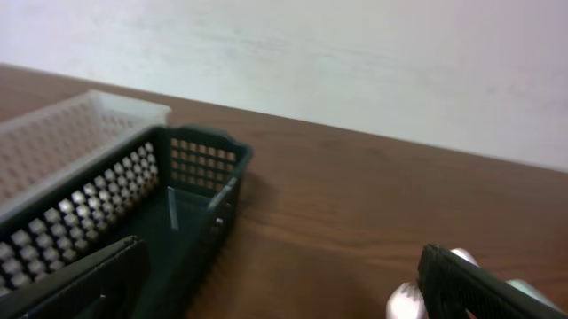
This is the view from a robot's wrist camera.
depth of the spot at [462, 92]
51.7 centimeters
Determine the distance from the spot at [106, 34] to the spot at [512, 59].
76.7 centimeters
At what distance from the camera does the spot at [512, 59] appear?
47.7 centimeters
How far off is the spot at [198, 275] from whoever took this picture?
26.7 centimeters
